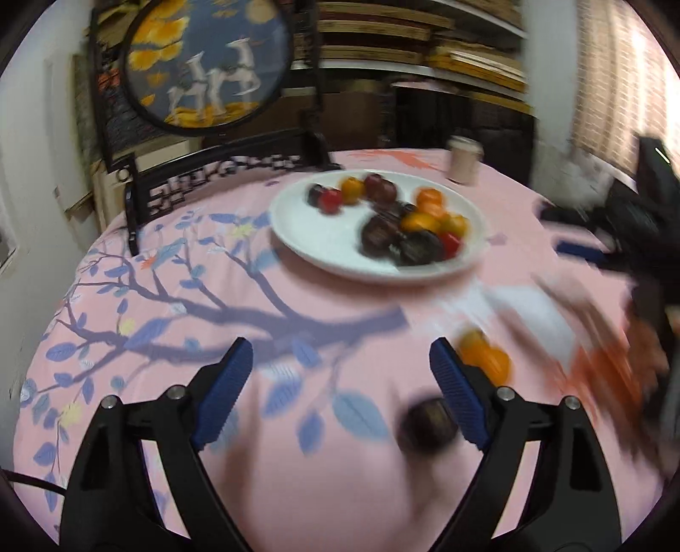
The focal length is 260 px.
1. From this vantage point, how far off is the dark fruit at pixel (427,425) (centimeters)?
12.1
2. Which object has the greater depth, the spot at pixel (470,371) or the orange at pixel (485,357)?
orange at pixel (485,357)
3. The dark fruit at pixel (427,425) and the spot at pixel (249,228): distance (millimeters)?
290
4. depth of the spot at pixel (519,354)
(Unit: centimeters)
17.1
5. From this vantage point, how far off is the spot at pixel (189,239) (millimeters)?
306
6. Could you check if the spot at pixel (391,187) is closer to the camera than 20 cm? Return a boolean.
False
